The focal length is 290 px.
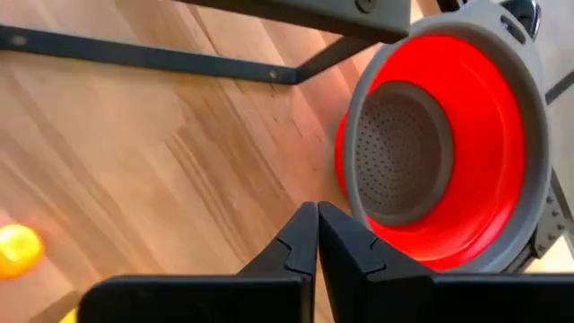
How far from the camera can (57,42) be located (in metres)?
0.19

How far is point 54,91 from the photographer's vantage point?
0.19 m

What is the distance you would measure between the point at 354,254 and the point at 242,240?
0.19 metres

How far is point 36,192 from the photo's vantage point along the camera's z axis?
0.19 metres

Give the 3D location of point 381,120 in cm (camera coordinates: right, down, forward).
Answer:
(8.2, -4.0, 27.3)

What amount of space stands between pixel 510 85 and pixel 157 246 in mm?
317

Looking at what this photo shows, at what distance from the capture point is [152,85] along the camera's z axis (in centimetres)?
20.9

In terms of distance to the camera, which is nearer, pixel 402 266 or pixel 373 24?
pixel 402 266

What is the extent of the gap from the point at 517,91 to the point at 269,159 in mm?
220

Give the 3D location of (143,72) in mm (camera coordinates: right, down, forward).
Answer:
(-107, -65, 207)

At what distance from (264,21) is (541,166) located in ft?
0.87

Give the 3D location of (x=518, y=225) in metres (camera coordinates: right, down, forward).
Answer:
(0.190, 0.053, 0.244)

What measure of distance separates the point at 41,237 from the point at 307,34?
0.25 meters

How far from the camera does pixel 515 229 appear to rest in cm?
24.4

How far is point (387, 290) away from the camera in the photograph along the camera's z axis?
48mm

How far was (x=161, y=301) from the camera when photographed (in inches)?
1.38

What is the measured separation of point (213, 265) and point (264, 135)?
11.2cm

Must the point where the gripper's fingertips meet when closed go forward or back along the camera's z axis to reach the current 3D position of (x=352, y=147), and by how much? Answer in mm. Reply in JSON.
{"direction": "forward", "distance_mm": 73}

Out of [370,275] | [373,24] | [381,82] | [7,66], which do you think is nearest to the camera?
[370,275]

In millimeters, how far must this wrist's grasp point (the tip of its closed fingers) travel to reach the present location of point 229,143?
141

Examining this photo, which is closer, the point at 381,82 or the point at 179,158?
the point at 179,158

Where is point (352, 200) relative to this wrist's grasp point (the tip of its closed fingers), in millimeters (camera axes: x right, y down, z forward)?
(26, 5, 74)

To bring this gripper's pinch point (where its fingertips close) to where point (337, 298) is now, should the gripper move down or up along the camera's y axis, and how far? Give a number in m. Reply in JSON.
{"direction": "down", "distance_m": 0.017}

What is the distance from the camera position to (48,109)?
188 mm

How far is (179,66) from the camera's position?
0.21 meters

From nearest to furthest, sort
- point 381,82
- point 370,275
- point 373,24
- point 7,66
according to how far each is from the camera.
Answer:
point 370,275
point 373,24
point 7,66
point 381,82

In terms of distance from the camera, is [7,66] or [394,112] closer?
[7,66]
